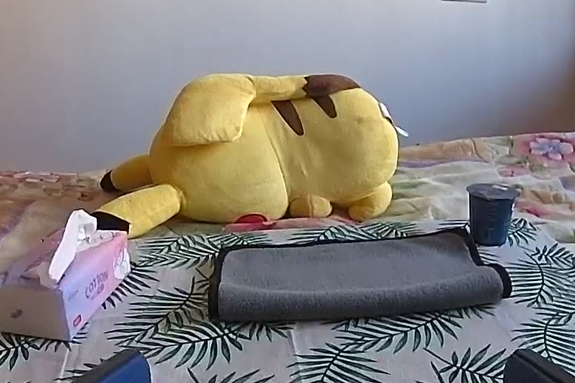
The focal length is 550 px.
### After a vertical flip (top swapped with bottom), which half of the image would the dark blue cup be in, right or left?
right

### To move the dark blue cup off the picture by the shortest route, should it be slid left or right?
right

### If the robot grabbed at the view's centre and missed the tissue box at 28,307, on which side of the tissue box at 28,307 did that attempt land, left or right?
right

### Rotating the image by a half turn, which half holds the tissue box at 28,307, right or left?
right

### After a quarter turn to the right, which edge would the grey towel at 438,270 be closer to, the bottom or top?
bottom

